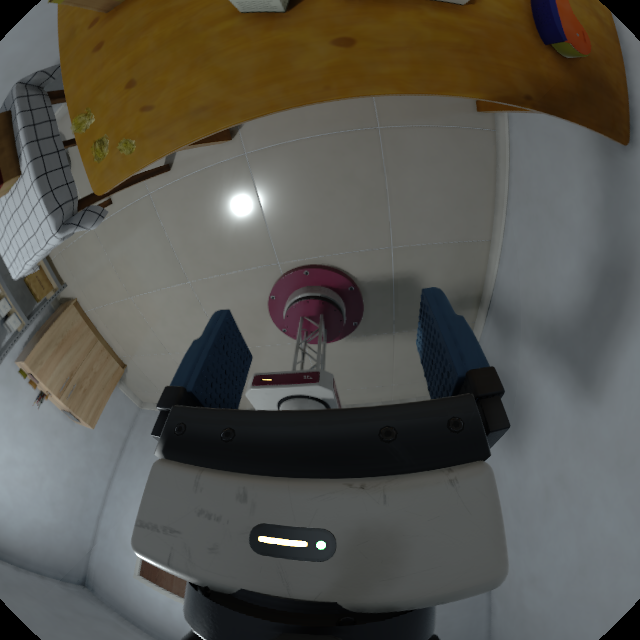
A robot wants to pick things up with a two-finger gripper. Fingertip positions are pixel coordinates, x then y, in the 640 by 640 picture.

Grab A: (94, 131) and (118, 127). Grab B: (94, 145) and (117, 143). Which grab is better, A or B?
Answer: B

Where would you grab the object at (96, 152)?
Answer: [[97, 162], [116, 144]]

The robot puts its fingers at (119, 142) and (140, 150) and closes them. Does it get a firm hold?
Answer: Yes

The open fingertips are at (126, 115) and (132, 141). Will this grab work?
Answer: No

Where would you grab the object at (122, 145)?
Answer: [[127, 155], [133, 134]]

